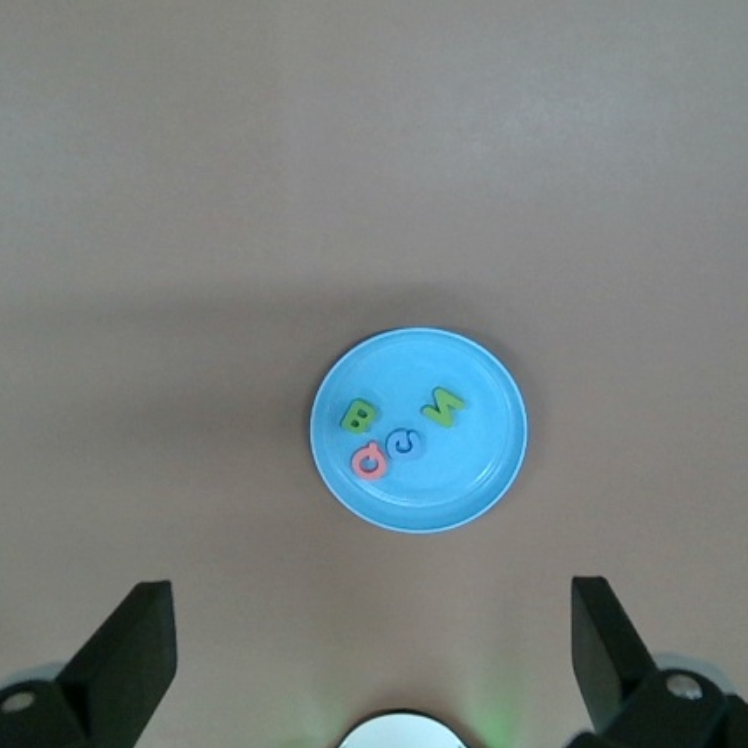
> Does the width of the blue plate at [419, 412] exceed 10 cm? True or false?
true
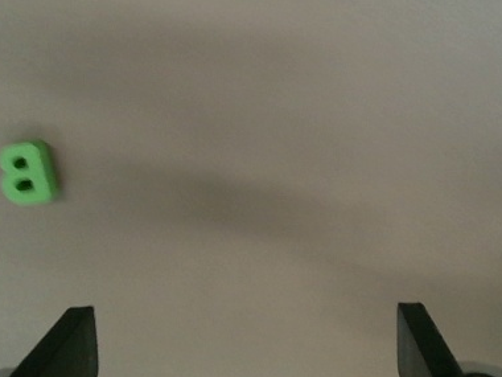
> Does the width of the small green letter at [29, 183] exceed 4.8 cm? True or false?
false
